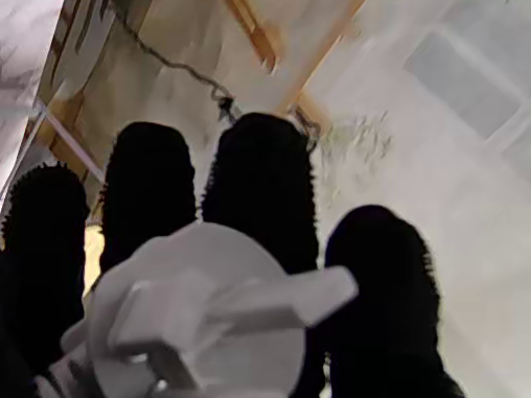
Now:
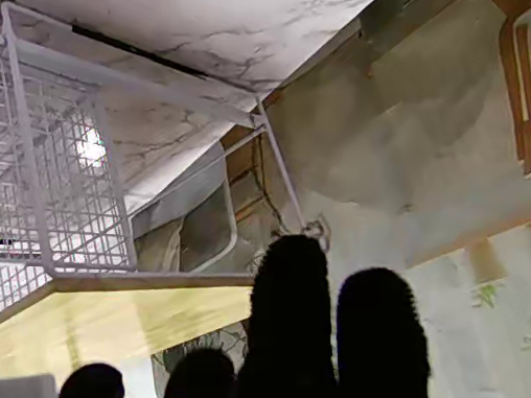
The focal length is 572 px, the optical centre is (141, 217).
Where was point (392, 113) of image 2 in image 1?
[166, 69]
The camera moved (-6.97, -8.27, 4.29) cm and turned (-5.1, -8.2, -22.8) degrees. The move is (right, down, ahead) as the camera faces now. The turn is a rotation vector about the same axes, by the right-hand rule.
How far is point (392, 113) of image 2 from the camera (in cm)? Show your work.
Same point in image 1: (166, 69)
Lens distortion: small
Without the rotation = (166, 69) rotated by (5.1, 8.2, 22.8) degrees = (318, 49)
Disparity in x = 318 - 392 = -74 px
Pixels from centre = 318 - 141 = 177 px
Depth = (focal length · move right - pixels from centre · move ahead) / disparity = (572 · (-6.97) - 177 · 4.29) / (-74) = (-3986.84 - 759.33) / (-74) = -4746.17 / (-74) = 64.1 cm
